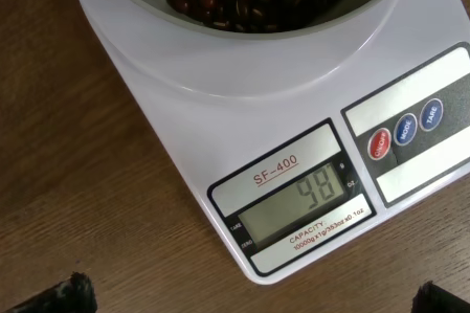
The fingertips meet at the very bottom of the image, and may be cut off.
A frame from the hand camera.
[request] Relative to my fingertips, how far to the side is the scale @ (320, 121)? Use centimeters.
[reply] Just about 2.9 cm right.
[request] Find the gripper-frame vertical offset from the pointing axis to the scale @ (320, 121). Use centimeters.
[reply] Go 2.6 cm up.
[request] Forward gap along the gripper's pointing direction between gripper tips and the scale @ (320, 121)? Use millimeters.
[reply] That'd be 85 mm.
